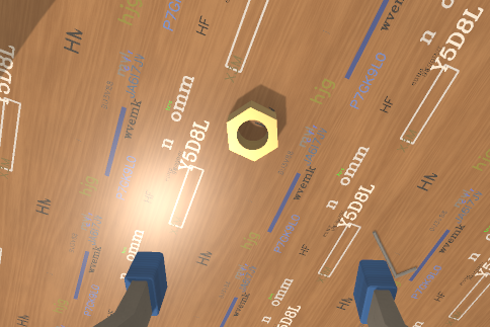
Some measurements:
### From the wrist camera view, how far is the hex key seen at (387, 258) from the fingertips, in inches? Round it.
10 in

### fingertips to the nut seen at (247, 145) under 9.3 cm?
no

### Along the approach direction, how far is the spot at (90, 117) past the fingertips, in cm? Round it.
17 cm

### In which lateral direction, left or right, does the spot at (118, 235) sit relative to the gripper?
left

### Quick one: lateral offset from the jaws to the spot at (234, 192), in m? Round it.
0.03 m to the left

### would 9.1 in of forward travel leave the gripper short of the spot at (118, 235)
no

